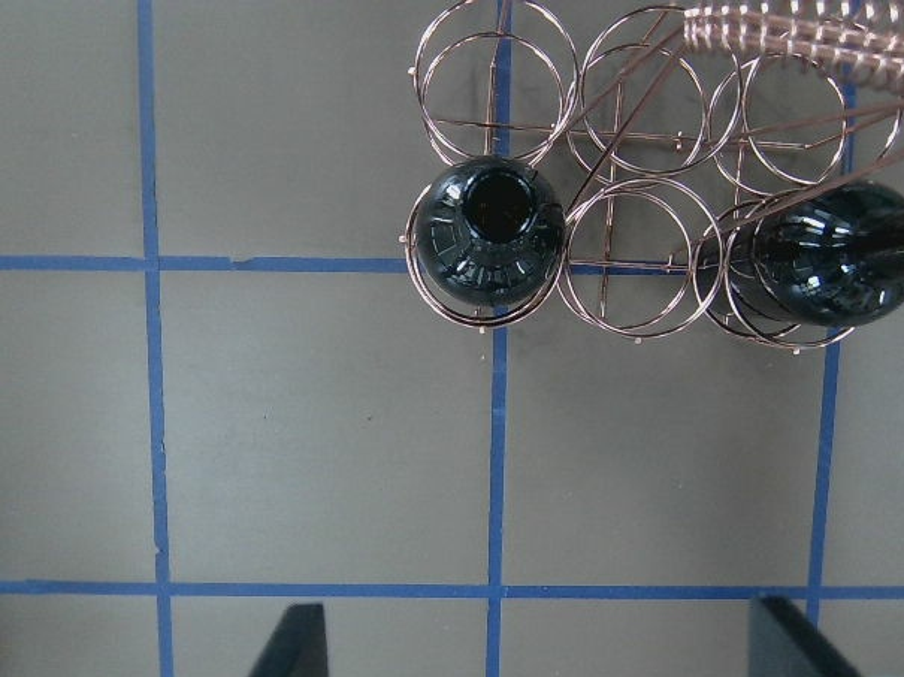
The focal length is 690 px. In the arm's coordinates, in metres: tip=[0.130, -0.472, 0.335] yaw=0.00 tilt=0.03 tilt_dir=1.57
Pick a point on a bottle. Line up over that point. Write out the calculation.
Bottle: pixel (496, 242)
Going straight down, the gripper lands at: (499, 410)
Offset right in the image: about -0.005 m
Offset up in the image: about 0.094 m
Image right, in the arm's axes = (cos(yaw), sin(yaw)) = (cos(0.00), sin(0.00)) = (1.000, 0.000)
Image up, in the arm's axes = (-sin(yaw), cos(yaw)) = (0.000, 1.000)
Move = offset right * image right + offset up * image up = -0.005 * (1.000, 0.000) + 0.094 * (0.000, 1.000) = (-0.005, 0.094) m
Target = tip + move = (0.130, -0.472) + (-0.005, 0.094) = (0.125, -0.378) m
Distance to move = sqrt((-0.005)^2 + 0.094^2) = 0.094 m
Already lined up (within 0.02 m)? 0.094 >= 0.02, so no
